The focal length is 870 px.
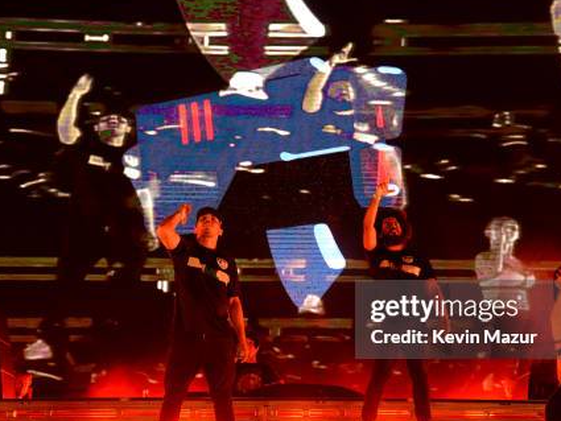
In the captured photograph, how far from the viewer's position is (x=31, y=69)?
892cm

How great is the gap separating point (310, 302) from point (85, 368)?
229 centimetres

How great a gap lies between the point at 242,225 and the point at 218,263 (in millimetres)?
3540

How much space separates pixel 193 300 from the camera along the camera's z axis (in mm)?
4975

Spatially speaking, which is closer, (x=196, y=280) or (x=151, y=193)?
(x=196, y=280)

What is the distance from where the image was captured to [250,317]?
8.49 m

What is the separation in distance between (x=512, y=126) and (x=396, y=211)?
324 centimetres

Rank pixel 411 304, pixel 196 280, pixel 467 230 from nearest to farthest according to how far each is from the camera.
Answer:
pixel 196 280, pixel 411 304, pixel 467 230

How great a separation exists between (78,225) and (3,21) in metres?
2.24

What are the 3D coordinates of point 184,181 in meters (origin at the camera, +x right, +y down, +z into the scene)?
(-0.97, -0.29, 8.76)

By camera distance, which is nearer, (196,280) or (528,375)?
(196,280)

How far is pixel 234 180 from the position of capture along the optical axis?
8.78 metres

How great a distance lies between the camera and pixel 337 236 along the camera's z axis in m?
8.63

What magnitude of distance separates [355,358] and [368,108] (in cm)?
252

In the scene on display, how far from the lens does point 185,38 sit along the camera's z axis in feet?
29.5

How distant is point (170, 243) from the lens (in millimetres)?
4967

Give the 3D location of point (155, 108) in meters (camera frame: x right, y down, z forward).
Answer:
(-1.28, -1.04, 8.92)

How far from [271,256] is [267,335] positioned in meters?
0.78

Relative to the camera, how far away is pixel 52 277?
8648 mm

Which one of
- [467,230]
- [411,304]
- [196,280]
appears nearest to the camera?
[196,280]

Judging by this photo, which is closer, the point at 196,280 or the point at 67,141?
the point at 196,280

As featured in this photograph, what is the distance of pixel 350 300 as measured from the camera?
28.0ft

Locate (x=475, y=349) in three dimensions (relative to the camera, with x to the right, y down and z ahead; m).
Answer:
(1.88, 1.33, 8.36)
